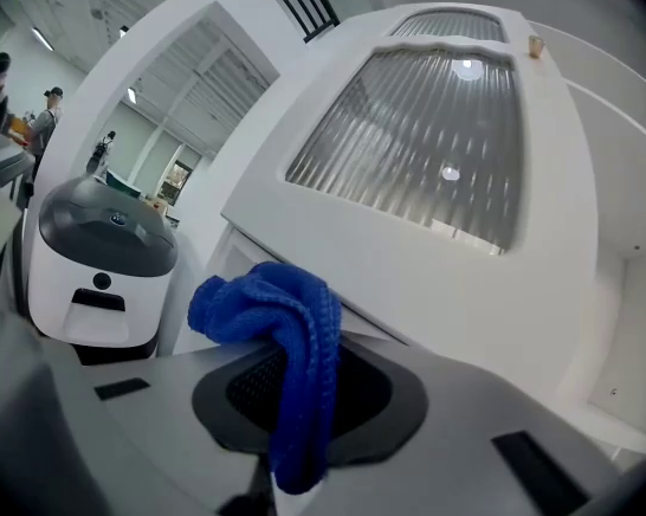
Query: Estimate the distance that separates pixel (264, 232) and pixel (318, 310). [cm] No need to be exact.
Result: 8 cm
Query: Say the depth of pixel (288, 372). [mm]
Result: 85 mm
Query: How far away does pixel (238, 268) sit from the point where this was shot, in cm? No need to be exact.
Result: 19 cm
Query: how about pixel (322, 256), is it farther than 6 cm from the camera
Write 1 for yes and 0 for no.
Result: 1
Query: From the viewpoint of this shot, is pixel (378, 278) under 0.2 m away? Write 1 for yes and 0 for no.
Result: 1
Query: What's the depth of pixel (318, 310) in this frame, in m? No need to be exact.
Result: 0.09 m
